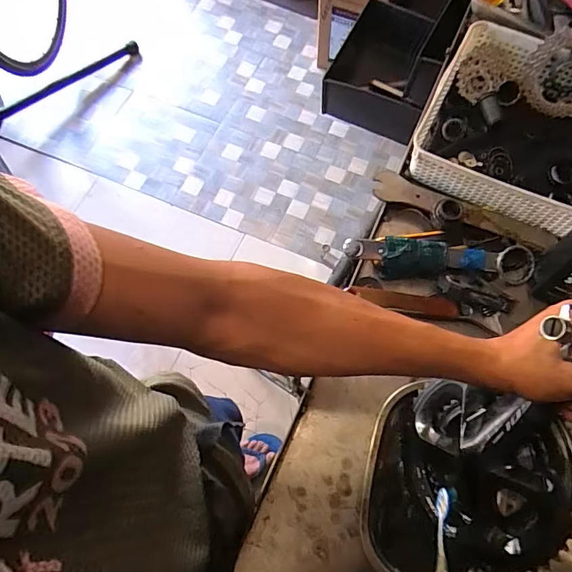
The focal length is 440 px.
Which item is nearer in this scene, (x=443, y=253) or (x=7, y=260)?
(x=7, y=260)

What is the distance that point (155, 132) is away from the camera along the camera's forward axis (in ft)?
5.851

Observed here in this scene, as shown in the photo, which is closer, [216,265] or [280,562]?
[216,265]

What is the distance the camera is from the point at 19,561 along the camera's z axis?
0.749ft

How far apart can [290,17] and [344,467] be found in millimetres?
2000

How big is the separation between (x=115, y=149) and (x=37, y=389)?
1657 millimetres

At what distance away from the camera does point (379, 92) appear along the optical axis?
1122mm

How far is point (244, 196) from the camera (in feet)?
5.385

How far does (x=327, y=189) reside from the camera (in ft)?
5.440

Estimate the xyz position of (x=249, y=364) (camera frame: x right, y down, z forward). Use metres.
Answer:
(-0.028, 0.064, 0.362)

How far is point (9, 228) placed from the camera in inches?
9.73

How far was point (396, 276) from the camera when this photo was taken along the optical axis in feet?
1.941

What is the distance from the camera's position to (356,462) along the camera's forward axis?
0.514 metres

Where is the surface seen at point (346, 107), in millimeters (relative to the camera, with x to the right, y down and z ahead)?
(161, -459, 1142)

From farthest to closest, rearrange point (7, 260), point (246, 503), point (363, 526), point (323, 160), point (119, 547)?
1. point (323, 160)
2. point (246, 503)
3. point (363, 526)
4. point (119, 547)
5. point (7, 260)

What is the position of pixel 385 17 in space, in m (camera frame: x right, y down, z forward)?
(0.271, -0.719, 1.184)

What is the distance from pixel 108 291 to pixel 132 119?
1.749 meters

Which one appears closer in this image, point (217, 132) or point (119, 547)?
point (119, 547)

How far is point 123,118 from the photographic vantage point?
1.812m

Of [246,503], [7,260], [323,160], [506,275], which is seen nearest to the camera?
[7,260]

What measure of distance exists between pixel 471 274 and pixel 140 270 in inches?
17.51

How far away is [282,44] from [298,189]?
0.722 metres

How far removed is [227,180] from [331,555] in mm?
1401
